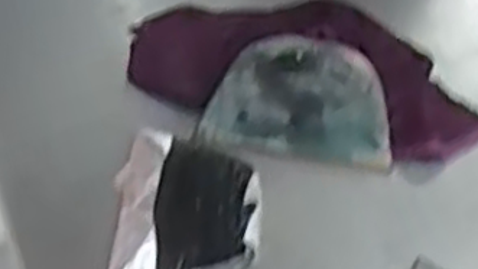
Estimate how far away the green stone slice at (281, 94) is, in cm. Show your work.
Opposite edges: (197, 125), (391, 152)
True span ≈ 9.2 cm
Apparent span = √((391 - 197)² + (152 - 125)²) = 196 px
Focal length ≈ 970 px
Depth = focal length · true span / apparent span = 970 · 9.2 / 196 = 45.5 cm
